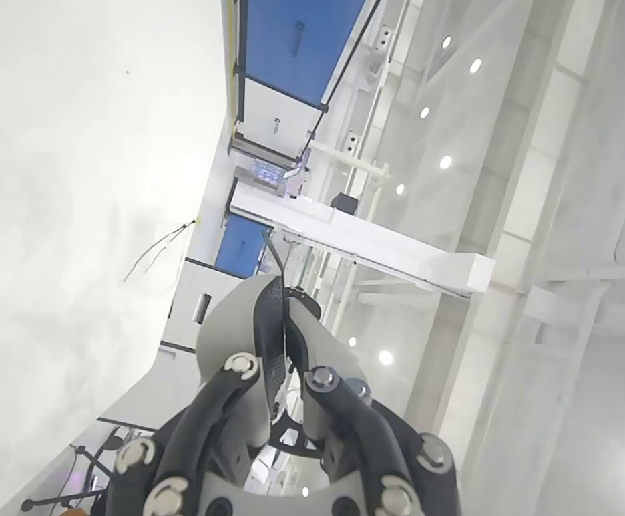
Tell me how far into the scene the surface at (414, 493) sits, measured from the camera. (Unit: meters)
Roughly 0.057 meters from the viewpoint.
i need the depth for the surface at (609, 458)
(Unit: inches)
Maybe 100.6 inches.
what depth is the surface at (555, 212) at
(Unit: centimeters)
Roughly 397.9 centimeters.
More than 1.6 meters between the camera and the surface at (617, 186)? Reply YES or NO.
YES
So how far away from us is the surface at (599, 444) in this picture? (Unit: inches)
I'd estimate 105.5 inches.
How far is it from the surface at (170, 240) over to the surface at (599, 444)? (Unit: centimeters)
~394.8 centimeters
